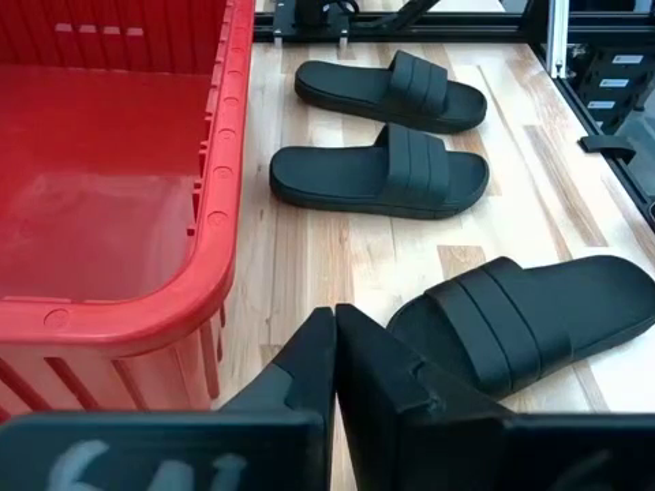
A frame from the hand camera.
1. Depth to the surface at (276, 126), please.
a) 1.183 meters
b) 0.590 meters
b)
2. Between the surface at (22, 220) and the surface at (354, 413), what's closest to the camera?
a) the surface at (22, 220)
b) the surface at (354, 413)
b)
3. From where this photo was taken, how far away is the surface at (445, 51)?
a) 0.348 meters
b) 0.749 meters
b)
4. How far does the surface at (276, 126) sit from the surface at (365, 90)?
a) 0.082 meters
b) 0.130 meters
b)
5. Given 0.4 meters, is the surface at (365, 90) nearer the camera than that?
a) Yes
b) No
b)
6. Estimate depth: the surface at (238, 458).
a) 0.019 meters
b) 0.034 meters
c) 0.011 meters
b)
